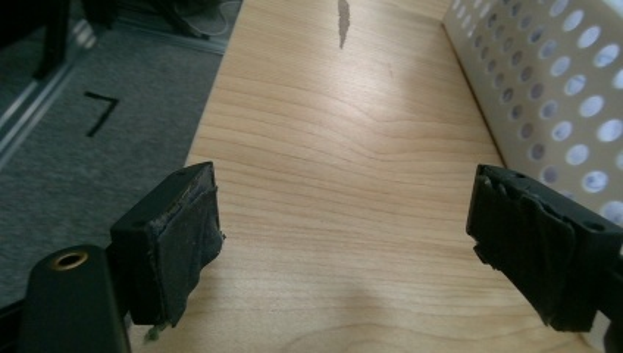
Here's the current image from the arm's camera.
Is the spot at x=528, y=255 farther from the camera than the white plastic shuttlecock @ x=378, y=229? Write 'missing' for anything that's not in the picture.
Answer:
missing
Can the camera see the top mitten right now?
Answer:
no
